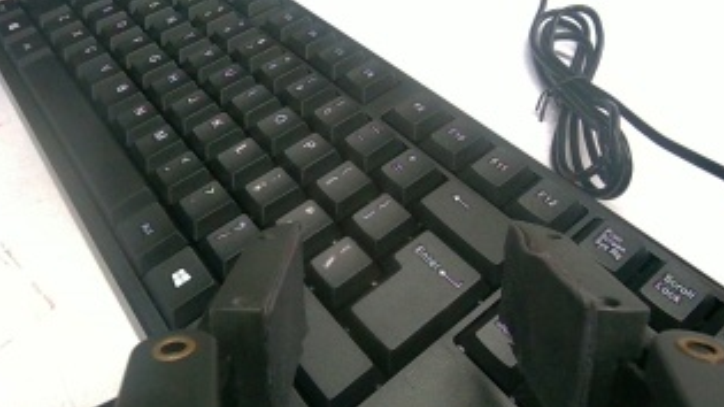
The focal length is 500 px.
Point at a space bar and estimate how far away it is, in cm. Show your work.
Position in the image: (111, 178)
Edges: (65, 147), (103, 124)
Size in pixels = √((103 − 65)² + (147 − 124)²) = 44 px
Physical size ≈ 1.6 cm
Distance = focal length × physical size / size in pixels = 500 × 1.6 / 44 = 18.2 cm
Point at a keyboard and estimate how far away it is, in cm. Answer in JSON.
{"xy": [224, 120], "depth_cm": 18.2}
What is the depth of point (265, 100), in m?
0.188
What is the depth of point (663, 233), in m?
0.166
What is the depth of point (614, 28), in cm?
24.2
